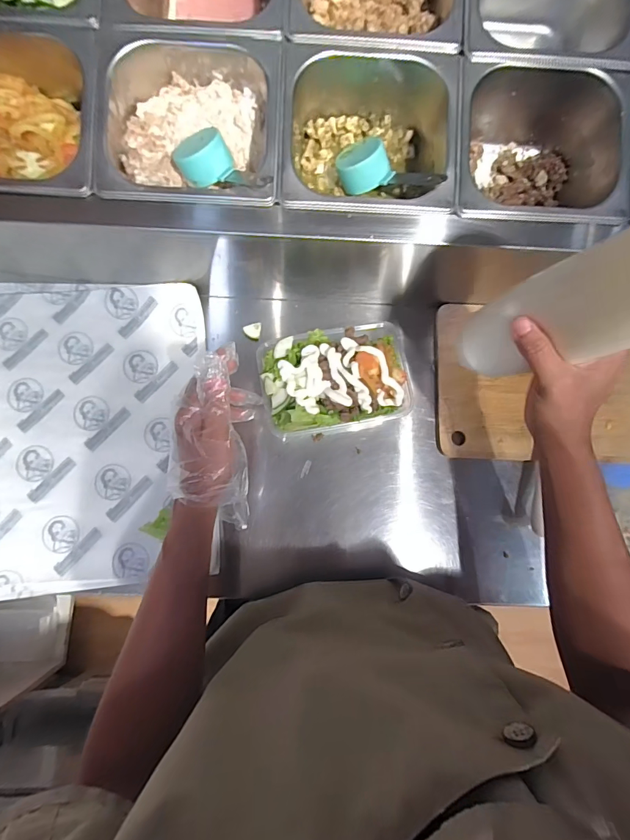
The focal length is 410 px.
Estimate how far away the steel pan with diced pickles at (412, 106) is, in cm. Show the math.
Edges: (283, 128), (457, 128)
True size ≈ 18.4 cm
Apparent size = 457 − 283 = 174 px
Depth = focal length × true size ÷ apparent size = 410 × 18.4 ÷ 174 = 43.4 cm
